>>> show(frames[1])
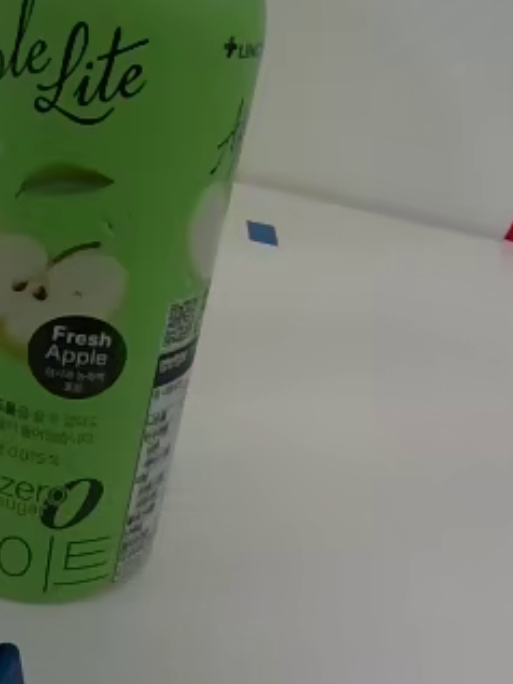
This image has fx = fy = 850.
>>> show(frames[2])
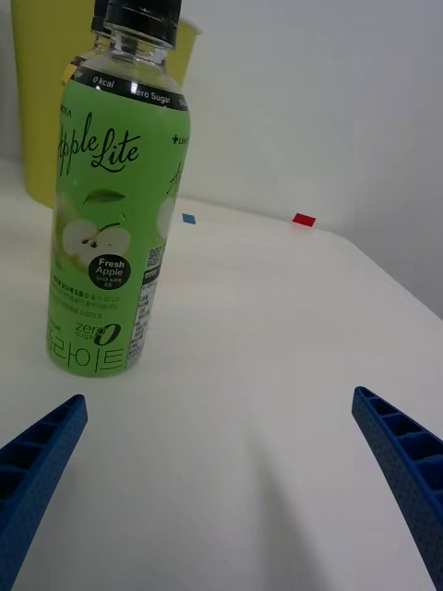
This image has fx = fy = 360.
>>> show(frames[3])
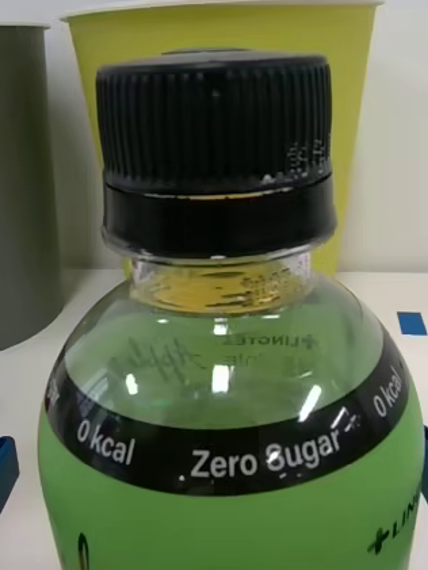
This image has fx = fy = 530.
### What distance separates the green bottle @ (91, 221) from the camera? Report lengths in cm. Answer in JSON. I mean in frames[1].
{"result_cm": 18.1}

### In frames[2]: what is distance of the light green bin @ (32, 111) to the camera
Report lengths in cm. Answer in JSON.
{"result_cm": 38.7}

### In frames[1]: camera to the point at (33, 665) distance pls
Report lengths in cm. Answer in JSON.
{"result_cm": 21.4}

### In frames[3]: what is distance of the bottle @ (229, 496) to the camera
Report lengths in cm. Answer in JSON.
{"result_cm": 6.1}

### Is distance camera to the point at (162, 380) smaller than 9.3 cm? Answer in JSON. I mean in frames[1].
{"result": false}

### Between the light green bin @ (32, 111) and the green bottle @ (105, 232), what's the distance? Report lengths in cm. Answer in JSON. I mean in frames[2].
{"result_cm": 30.5}

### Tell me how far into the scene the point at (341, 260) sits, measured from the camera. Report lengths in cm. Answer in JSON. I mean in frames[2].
{"result_cm": 58.4}

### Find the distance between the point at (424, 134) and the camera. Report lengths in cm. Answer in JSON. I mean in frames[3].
{"result_cm": 44.8}

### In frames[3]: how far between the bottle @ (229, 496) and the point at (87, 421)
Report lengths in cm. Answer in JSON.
{"result_cm": 2.1}

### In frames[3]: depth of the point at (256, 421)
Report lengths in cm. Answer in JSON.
{"result_cm": 6.3}

